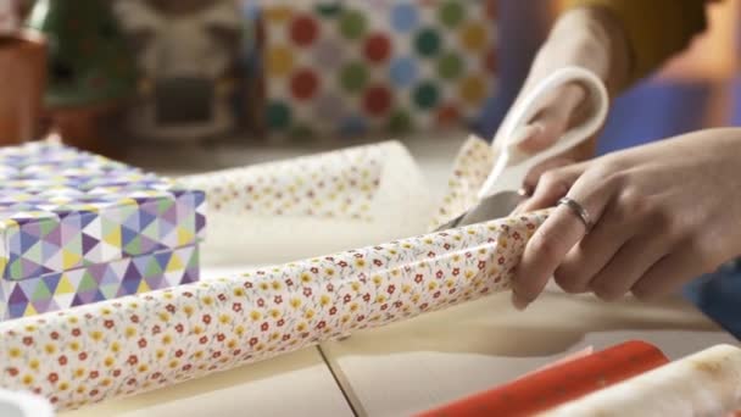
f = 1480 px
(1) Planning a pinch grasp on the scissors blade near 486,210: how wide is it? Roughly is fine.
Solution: 14 mm.
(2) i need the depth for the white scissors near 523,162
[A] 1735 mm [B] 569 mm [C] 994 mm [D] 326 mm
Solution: [C]
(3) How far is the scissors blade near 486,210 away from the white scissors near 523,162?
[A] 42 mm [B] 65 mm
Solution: [B]
